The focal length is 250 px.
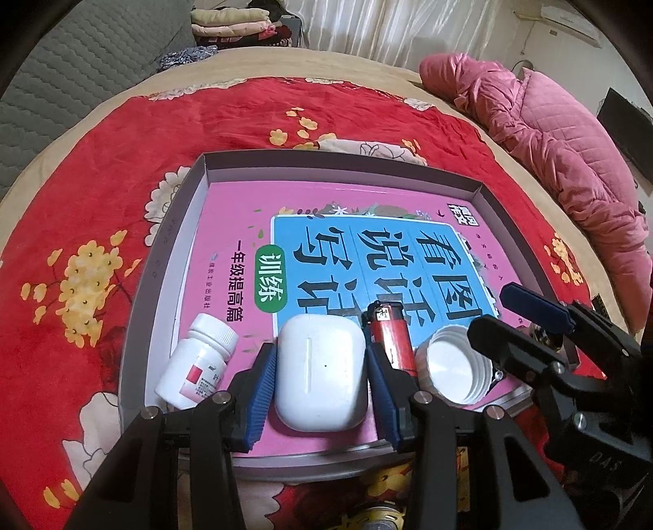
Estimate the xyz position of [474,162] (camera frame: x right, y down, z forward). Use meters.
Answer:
(0.255, -0.206, 0.329)

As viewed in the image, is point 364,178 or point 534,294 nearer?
point 534,294

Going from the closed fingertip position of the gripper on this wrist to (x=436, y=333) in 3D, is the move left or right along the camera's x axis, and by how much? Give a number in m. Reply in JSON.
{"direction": "right", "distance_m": 0.064}

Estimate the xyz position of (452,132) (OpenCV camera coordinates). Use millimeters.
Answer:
(256, -304, 382)

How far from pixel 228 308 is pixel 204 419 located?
0.268 feet

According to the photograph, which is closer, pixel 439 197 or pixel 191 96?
pixel 439 197

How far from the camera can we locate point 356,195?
0.216m

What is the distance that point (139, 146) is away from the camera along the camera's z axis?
8.63 inches

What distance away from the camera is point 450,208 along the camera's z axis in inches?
9.21

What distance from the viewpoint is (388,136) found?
0.975 ft

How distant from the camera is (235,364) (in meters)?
0.121

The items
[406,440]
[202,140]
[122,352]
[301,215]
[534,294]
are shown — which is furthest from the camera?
[202,140]

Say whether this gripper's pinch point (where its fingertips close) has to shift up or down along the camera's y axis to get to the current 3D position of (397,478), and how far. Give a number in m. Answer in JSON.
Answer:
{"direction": "down", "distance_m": 0.075}

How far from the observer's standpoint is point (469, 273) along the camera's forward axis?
0.186 m

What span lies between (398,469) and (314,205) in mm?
198

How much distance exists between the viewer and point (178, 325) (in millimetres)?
127

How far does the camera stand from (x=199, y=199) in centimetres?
17.8

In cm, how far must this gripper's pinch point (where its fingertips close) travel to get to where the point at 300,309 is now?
2.9

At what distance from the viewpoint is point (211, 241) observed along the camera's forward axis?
16.3cm

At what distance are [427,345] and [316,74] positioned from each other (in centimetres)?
74.2

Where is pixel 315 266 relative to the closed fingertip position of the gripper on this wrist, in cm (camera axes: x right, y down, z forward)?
(-0.5, -4.7, 3.4)

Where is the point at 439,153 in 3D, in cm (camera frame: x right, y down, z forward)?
(18.3, -20.8, 32.5)

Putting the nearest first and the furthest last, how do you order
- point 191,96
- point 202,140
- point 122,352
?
point 122,352
point 202,140
point 191,96

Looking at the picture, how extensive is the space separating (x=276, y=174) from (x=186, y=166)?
93 millimetres

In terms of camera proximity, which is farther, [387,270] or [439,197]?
[439,197]

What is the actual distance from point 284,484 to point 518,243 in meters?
0.278

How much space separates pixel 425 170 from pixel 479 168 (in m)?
0.195
